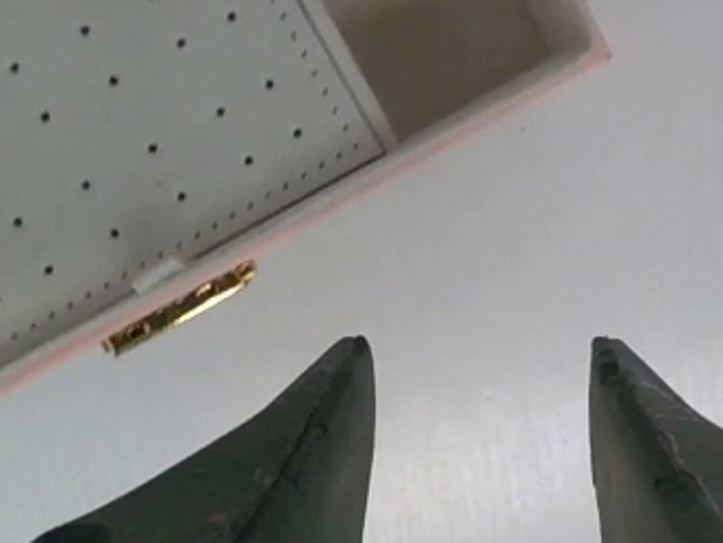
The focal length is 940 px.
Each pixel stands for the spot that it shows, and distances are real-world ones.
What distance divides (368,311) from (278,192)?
0.306 ft

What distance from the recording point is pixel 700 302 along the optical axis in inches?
11.62

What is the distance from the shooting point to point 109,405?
0.973ft

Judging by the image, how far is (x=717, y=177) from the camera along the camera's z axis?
0.288 metres

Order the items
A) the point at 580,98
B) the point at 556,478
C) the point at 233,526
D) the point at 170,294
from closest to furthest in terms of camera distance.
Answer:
the point at 233,526
the point at 170,294
the point at 580,98
the point at 556,478

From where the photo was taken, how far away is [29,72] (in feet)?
0.670

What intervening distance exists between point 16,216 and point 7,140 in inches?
0.63

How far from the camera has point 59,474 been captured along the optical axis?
0.300 meters

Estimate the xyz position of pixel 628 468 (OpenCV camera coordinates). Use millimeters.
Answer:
(29, 21, 98)

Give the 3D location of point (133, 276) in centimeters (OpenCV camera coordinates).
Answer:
(-4.8, 0.1, 20.9)

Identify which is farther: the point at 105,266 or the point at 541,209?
the point at 541,209

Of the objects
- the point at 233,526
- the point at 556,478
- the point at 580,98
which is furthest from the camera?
the point at 556,478

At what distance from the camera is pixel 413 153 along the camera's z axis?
202 millimetres

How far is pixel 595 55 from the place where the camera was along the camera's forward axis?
0.199m

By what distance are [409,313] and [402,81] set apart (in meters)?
0.085

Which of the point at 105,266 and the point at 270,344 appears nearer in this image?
the point at 105,266

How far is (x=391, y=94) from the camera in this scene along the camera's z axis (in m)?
0.235

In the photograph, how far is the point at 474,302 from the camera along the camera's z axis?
0.963 feet

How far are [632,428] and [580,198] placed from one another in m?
0.196

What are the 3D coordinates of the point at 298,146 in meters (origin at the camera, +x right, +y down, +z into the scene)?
(-0.013, -0.027, 0.206)

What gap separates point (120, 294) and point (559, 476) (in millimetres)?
163

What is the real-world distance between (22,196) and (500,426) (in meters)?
0.163
